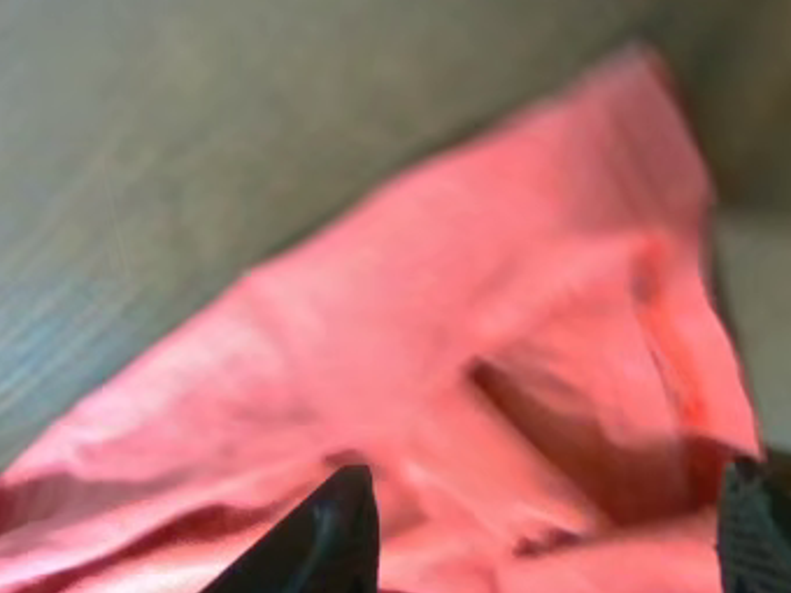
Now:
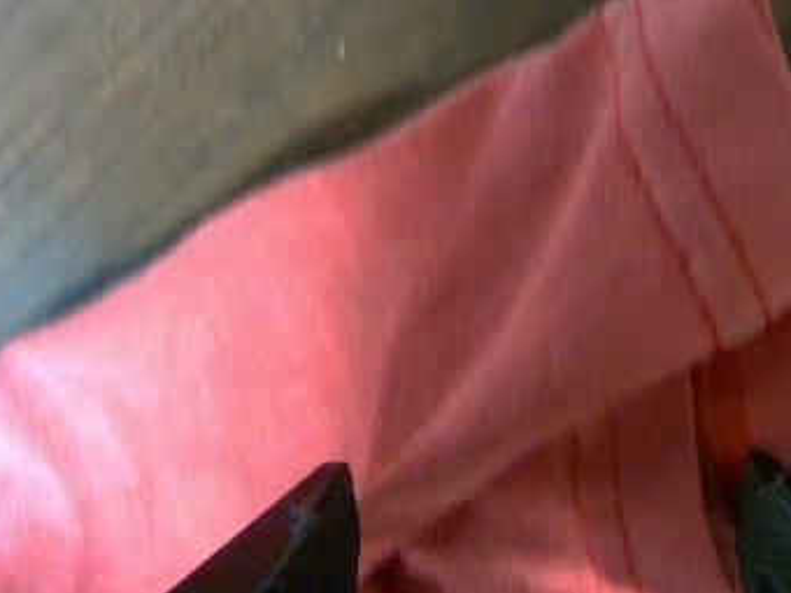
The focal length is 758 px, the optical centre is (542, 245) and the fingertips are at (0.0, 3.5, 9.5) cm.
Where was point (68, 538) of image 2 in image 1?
[283, 380]
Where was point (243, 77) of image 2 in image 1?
[390, 119]
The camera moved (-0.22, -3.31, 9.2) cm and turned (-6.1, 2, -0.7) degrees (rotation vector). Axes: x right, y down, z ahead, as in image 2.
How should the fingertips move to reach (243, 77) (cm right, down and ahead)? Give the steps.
Same point in image 1: (390, 119)
Lens distortion: small
With the camera's turn undone = (390, 119) rotated by (6.1, -2, 0.7) degrees = (360, 31)
Shift in x = 360 - 243 = 117 px
Pixels from centre = 360 - 542 = -182 px
Depth = (focal length * move right - pixels from centre * move ahead) / shift = (758 * (-0.22) - (-182) * 9.2) / 117 = (-166.76 - (-1674.4)) / 117 = 1507.64 / 117 = 12.9 cm
Right of the camera = (x - centre x) * depth / focal length = (243 - 542) * 12.9 / 758 = -5.1 cm
Down from the camera = (y - centre y) * depth / focal length = (77 - 245) * 12.9 / 758 = -2.9 cm
From the fingertips = (right, down, depth) - fingertips = (-5.1, -2.9, 12.9) - (0.0, 3.5, 9.5) = (-5.1, -6.4, 3.4) cm
Would the fingertips close on that exact spot? no
